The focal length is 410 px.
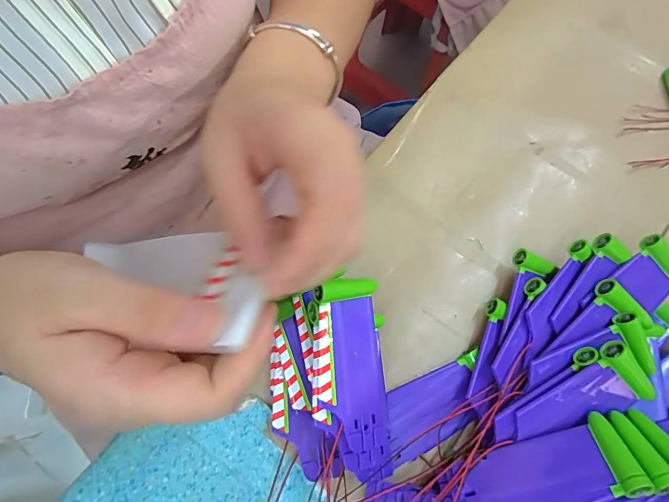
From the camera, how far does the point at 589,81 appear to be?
33.9 centimetres

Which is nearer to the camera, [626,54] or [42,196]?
[42,196]

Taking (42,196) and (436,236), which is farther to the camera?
(436,236)

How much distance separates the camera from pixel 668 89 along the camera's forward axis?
1.100 feet

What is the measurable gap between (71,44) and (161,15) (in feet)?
0.143

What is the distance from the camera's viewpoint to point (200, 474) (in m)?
0.236

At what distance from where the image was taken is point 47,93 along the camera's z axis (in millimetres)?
189

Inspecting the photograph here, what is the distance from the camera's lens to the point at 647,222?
297mm

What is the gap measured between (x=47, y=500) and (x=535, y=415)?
0.632 metres

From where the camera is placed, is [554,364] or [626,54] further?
[626,54]

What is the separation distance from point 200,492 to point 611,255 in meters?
0.276

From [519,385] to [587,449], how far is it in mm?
42

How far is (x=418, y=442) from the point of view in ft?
0.795

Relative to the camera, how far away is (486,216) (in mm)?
294

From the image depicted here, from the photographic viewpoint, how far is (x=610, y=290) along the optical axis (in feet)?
0.757

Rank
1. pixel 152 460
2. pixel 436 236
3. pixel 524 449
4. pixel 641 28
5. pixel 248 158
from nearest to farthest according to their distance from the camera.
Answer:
pixel 248 158 → pixel 524 449 → pixel 152 460 → pixel 436 236 → pixel 641 28

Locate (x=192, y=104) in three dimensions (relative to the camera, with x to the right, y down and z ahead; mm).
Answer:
(-82, -85, 241)

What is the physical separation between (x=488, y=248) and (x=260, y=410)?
0.184 meters

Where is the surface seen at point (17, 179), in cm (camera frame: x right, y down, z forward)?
(-15.5, -3.5, 20.3)

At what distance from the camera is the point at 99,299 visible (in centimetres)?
14.4

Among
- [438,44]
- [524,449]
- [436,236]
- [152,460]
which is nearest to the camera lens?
[524,449]

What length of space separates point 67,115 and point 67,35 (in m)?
0.036

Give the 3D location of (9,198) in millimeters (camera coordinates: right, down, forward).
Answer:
(-163, -27, 209)
